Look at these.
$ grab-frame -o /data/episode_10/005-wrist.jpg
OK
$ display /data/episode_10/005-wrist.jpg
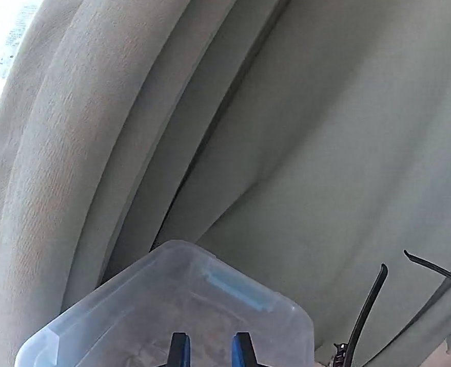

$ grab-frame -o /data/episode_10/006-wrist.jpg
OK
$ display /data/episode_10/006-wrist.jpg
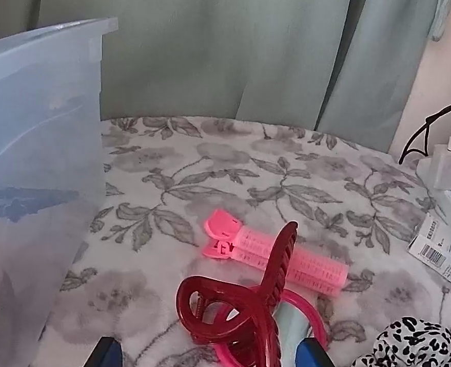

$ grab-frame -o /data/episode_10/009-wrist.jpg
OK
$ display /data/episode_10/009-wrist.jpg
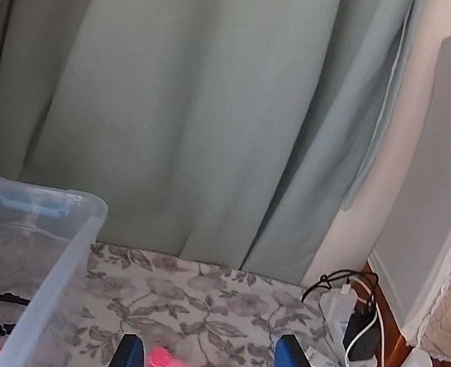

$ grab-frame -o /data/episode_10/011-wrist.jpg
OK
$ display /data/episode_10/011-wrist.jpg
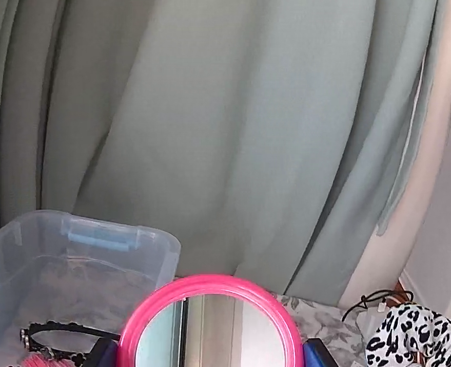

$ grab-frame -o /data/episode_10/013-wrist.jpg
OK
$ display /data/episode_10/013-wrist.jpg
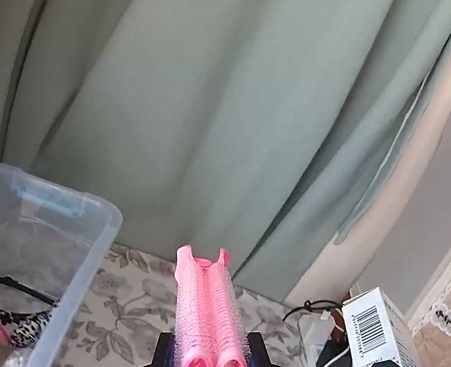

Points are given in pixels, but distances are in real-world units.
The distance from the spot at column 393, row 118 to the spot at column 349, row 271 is 302 millimeters.
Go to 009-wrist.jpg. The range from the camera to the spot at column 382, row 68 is 446 millimeters.
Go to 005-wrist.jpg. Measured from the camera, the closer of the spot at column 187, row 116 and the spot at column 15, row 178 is the spot at column 15, row 178.
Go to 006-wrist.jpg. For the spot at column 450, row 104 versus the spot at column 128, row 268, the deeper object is the spot at column 450, row 104.
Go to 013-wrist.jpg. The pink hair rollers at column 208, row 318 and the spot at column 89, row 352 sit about 296 millimeters from each other.
